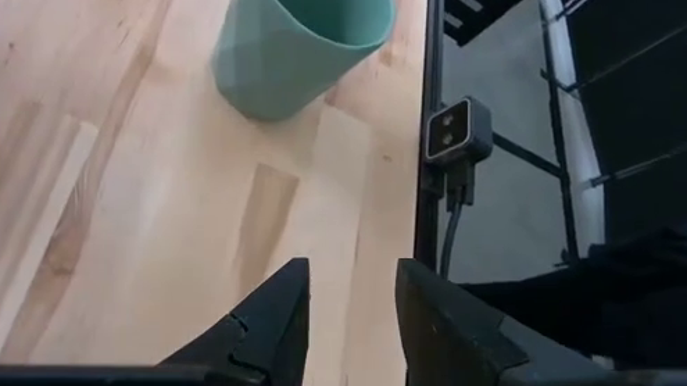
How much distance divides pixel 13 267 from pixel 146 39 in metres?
0.158

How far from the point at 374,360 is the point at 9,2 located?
0.305 meters

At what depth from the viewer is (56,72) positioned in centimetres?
24.5

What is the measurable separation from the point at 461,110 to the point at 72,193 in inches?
10.78

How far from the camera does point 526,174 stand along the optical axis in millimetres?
2047

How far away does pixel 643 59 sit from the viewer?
7.430 ft

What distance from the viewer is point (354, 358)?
0.284m

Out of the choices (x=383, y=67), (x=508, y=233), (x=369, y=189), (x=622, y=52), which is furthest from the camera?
(x=622, y=52)

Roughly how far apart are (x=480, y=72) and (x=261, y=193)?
2048 millimetres

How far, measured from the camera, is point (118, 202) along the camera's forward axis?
9.41 inches

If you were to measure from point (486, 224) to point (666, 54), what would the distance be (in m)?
1.278

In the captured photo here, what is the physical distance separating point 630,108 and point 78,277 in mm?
2604

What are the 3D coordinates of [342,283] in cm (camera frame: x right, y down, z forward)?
(-0.1, 6.1, 29.9)

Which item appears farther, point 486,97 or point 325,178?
point 486,97

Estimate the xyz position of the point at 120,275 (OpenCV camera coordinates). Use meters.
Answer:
(-0.117, 0.043, 0.227)

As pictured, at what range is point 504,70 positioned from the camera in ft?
7.398

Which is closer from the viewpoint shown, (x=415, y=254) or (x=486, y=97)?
(x=415, y=254)

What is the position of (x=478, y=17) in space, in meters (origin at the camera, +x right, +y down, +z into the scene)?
(0.219, -0.286, 0.749)

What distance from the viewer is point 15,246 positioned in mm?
206

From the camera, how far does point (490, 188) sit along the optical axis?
187.1cm

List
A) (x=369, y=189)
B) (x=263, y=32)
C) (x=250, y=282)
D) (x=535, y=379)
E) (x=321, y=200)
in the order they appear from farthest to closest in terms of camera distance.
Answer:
(x=369, y=189), (x=321, y=200), (x=250, y=282), (x=263, y=32), (x=535, y=379)

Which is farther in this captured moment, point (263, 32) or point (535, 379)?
point (263, 32)

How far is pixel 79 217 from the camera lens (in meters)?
0.226
